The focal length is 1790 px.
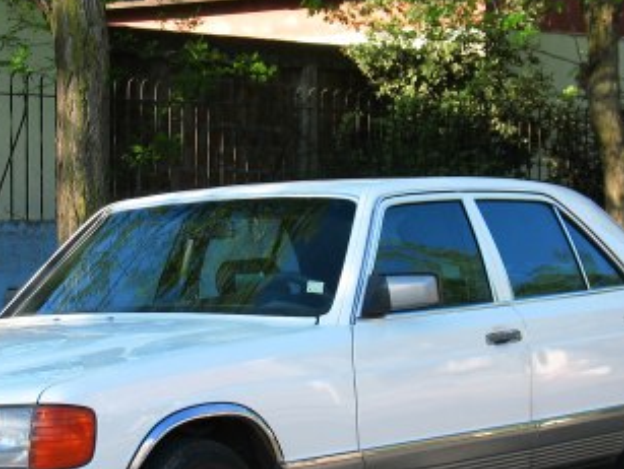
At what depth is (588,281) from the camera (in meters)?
8.31

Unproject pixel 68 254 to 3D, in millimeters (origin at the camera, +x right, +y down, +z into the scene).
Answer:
(-1095, 90, 8004)

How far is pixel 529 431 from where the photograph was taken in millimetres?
7644

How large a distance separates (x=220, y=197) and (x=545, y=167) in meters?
13.6

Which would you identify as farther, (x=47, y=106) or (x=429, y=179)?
(x=47, y=106)

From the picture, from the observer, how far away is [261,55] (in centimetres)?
1813

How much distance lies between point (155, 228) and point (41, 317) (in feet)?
2.04

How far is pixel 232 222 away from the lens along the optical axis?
7499 millimetres

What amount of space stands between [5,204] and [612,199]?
5.47 m

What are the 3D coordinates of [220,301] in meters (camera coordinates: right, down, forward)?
(-0.37, 0.27, 7.15)

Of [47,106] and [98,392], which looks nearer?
[98,392]

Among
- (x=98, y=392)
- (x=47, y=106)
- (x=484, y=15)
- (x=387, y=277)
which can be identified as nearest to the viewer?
(x=98, y=392)

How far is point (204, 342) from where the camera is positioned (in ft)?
21.3

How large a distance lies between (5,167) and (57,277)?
842 cm

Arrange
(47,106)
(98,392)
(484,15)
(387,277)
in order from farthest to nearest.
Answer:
(484,15), (47,106), (387,277), (98,392)

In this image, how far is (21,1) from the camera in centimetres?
1752

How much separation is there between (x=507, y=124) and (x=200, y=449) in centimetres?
1426

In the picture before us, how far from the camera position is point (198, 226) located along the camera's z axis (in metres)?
7.55

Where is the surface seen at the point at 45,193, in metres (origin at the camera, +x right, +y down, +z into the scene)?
(-2.54, -0.39, 17.01)

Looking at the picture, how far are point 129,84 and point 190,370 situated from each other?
10327 millimetres

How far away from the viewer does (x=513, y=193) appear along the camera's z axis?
26.9 ft

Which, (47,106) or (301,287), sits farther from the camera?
(47,106)

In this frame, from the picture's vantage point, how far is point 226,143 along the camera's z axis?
1747cm
